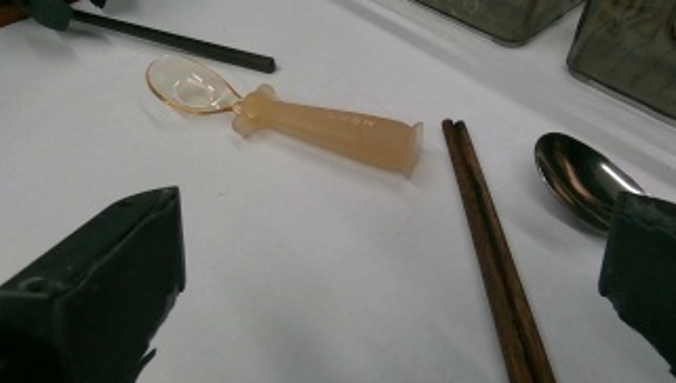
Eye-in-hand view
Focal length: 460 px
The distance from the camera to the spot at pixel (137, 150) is 7.8 inches.
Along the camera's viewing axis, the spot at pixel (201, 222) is 6.7 inches out.
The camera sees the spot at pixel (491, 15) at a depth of 8.5 inches.
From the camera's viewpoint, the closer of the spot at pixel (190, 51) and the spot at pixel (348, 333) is the spot at pixel (348, 333).
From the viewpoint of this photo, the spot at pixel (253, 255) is 6.3 inches away.
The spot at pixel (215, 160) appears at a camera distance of 7.5 inches.
